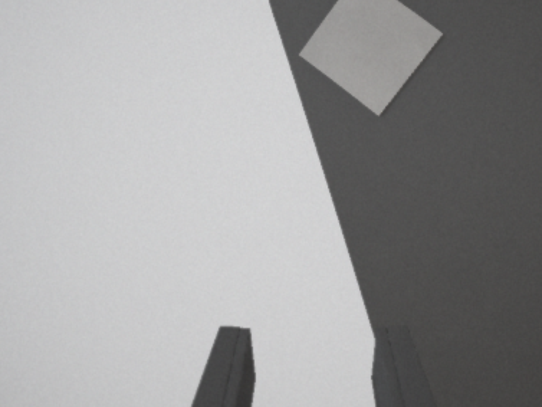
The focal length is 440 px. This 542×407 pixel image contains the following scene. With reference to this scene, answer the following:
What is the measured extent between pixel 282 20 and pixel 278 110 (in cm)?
6.8

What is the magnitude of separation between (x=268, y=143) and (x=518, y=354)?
25.8 centimetres

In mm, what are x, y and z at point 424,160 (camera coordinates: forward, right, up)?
(288, 106, 30)

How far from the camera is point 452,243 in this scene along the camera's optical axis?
29.3 cm

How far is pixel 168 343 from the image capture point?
0.423 meters

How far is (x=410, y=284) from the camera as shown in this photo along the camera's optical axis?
0.311m

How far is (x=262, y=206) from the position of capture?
346 millimetres

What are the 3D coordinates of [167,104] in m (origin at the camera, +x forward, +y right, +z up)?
(0.360, -0.089, 0.084)

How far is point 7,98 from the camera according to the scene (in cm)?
45.0

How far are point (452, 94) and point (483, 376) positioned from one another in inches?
8.76

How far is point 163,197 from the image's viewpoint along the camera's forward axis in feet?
1.257

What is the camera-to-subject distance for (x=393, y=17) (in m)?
0.271

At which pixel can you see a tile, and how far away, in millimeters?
(370, 43), 281 millimeters

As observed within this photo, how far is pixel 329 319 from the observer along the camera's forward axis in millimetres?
345
